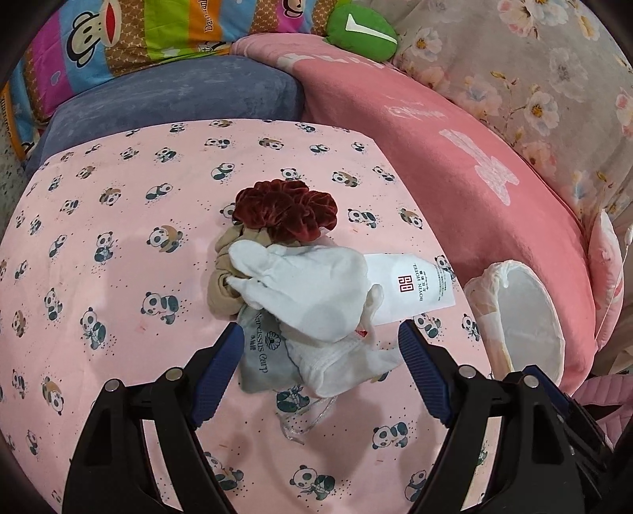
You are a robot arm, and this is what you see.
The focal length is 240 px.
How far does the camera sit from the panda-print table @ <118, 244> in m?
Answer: 0.173 m
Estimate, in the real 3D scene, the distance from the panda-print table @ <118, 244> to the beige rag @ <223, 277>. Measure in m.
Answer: 0.133 m
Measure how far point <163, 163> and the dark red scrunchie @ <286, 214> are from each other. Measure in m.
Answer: 0.202 m
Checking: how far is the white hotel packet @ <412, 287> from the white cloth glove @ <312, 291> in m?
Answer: 0.110 m
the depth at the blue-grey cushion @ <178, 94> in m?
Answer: 0.372 m
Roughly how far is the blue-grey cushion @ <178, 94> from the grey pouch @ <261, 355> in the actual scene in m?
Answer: 0.548 m
